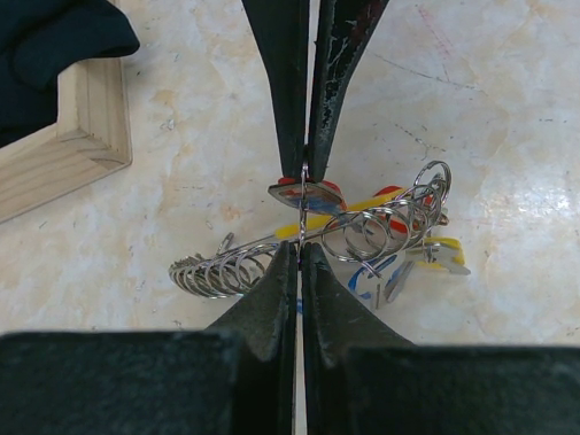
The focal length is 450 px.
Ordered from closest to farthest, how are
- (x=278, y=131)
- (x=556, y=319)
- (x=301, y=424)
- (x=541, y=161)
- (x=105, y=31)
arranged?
(x=301, y=424), (x=278, y=131), (x=556, y=319), (x=541, y=161), (x=105, y=31)

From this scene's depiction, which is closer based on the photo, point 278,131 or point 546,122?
point 278,131

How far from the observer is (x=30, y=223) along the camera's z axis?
1.087 ft

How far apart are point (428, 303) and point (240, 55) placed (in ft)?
0.680

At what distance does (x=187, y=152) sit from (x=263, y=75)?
0.072 m

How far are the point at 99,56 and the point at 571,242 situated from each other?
0.978 ft

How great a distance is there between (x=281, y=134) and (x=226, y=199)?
154 millimetres

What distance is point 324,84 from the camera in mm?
112

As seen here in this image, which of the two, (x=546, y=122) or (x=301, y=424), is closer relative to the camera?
(x=301, y=424)

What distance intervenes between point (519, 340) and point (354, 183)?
11.2cm

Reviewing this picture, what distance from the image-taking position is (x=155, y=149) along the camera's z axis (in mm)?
310

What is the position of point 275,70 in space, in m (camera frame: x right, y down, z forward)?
(-0.004, -0.037, 0.110)

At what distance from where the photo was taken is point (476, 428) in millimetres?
30

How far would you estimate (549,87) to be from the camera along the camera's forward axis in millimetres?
226

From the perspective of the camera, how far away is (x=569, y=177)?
210 mm

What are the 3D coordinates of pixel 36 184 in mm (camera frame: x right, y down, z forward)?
(-172, -23, 306)

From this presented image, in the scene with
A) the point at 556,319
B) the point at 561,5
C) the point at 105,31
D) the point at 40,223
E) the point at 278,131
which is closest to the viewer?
the point at 278,131

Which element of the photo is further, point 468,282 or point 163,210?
point 163,210

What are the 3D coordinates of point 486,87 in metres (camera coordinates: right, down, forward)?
(0.107, -0.071, 0.238)

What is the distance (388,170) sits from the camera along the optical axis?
244 mm

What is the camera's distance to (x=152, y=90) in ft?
1.082

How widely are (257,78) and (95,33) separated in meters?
0.111

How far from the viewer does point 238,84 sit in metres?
0.302
